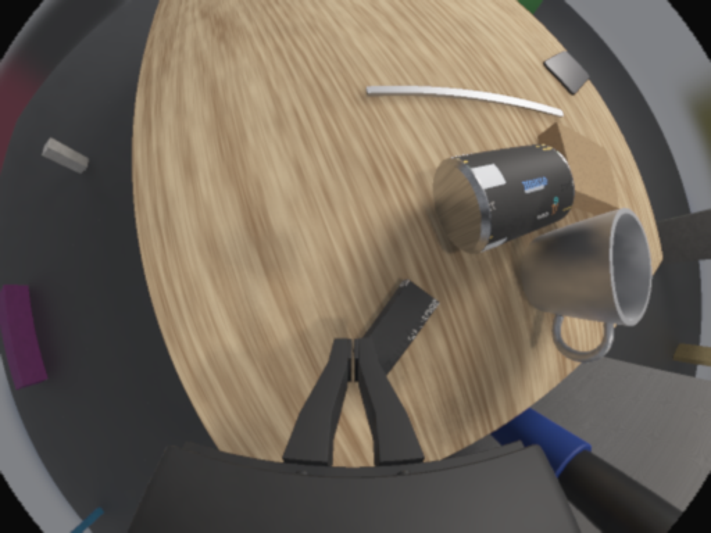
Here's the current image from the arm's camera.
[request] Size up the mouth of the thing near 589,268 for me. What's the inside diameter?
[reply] 3.2 inches
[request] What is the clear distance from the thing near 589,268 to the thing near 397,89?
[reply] 6.4 inches
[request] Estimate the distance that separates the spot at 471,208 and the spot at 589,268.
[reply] 3.9 inches
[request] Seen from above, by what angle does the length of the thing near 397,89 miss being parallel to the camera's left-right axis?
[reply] 8 degrees
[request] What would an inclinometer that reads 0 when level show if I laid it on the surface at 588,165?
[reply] 0 degrees
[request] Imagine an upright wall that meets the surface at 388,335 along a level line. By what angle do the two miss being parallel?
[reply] 90 degrees
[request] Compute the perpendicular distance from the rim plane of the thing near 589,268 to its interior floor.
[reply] 4.0 inches
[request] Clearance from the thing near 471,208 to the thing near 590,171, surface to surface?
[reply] 1.5 inches
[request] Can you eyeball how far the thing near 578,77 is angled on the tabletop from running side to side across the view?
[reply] 42 degrees
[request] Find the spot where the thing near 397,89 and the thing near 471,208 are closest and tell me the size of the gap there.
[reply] 3.4 inches
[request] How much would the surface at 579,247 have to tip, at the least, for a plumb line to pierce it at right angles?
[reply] 89 degrees
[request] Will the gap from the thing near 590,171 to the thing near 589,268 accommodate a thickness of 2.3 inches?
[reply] no
